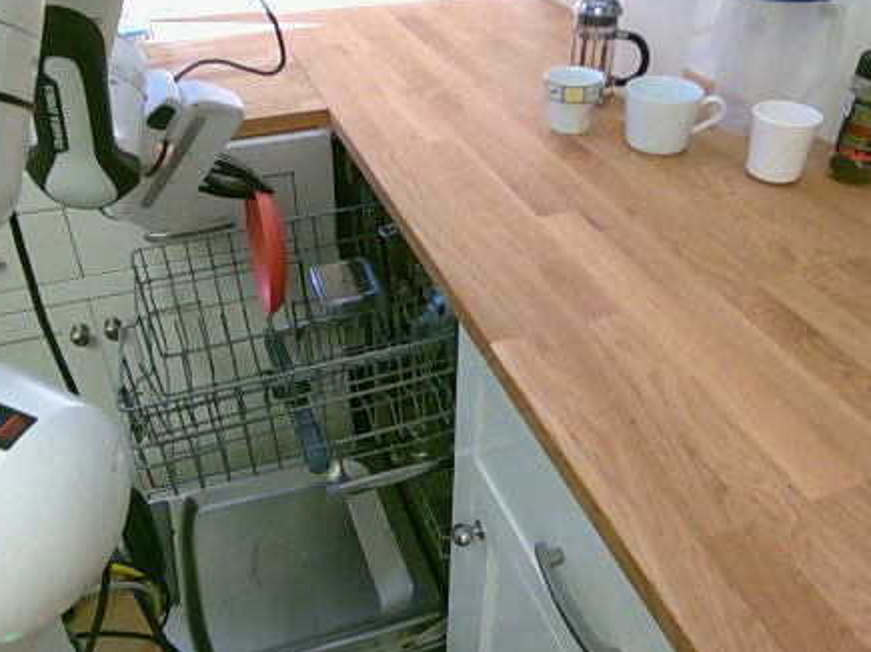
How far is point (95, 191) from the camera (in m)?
0.725
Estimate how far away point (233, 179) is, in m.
0.980
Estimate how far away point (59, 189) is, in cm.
72.2
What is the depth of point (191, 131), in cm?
89.9
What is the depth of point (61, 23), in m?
0.571
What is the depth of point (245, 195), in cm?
100.7
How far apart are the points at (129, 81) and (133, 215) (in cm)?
23.4
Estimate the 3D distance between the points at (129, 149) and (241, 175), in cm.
25.9
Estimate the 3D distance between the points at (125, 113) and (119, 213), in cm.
22.6
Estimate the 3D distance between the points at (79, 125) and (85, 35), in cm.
9.6
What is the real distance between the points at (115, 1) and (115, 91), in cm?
15.3
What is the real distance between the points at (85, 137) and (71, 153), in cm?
2.6
